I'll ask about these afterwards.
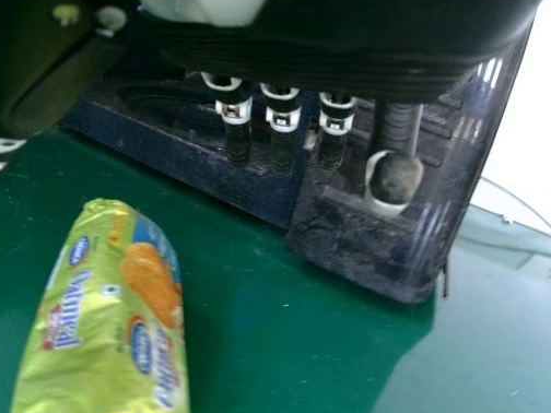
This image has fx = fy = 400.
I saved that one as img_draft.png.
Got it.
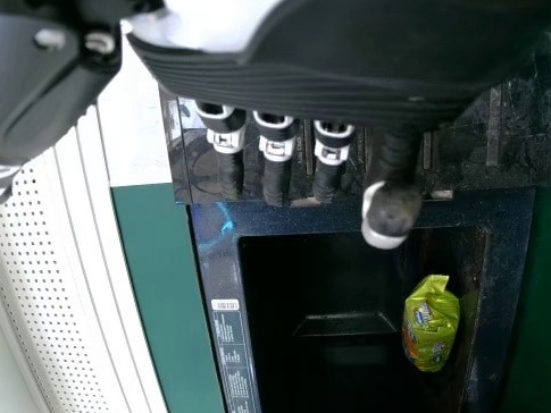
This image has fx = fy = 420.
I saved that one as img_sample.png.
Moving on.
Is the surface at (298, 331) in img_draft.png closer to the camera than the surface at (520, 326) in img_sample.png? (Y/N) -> Y
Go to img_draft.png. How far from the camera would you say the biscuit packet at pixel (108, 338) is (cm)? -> 11
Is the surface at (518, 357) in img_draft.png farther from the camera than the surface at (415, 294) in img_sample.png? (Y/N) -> N
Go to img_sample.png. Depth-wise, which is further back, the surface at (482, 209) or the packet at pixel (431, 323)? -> packet at pixel (431, 323)
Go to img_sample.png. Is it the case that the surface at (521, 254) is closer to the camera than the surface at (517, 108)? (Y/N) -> N
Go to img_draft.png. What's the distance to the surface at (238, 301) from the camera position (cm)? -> 23
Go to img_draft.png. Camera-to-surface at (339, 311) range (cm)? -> 24
